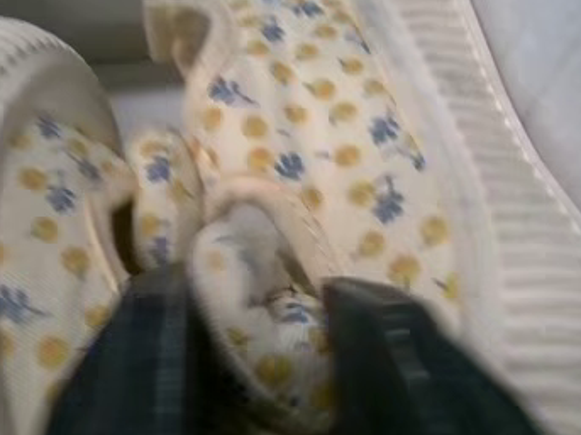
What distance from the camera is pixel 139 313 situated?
90mm

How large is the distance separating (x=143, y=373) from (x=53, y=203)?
42 mm

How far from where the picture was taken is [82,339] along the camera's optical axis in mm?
92

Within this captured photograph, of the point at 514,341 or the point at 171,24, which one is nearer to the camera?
the point at 514,341

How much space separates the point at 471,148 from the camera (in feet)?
0.39

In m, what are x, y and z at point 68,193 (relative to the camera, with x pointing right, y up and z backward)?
(-0.037, 0.004, -0.109)

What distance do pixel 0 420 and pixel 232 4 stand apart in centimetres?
10.2

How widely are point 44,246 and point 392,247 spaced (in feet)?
0.18

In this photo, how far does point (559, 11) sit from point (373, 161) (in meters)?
0.04

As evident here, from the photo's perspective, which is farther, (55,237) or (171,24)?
(171,24)

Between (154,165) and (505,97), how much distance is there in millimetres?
65

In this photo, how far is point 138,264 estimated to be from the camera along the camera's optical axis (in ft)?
0.38

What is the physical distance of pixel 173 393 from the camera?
7.1cm

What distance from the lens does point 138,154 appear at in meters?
0.12

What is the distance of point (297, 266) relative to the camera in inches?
4.37

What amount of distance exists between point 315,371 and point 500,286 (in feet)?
0.10

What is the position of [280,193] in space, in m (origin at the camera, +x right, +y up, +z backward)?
(-0.002, 0.004, -0.116)

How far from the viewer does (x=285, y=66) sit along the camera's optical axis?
5.31 inches

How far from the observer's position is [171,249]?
115 mm

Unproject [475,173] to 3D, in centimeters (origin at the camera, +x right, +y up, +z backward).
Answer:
(3.0, 0.7, -11.6)
